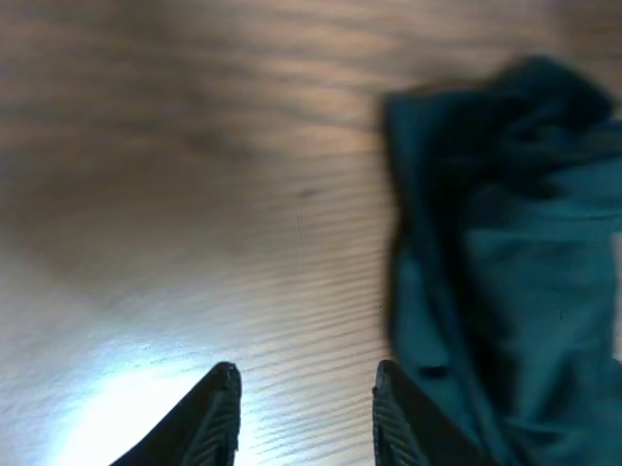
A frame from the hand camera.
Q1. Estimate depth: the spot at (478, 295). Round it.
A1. The spot at (478, 295) sits 0.20 m from the camera.

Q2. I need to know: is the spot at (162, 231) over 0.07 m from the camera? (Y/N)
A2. Y

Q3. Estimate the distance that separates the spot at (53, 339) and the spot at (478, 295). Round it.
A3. From the spot at (53, 339) to the spot at (478, 295) it is 0.18 m.

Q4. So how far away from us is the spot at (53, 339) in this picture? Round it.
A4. The spot at (53, 339) appears at a camera distance of 0.15 m.

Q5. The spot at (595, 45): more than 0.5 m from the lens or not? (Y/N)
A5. N

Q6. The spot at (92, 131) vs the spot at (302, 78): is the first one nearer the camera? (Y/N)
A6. Y

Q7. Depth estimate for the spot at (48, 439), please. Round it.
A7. The depth of the spot at (48, 439) is 0.14 m.

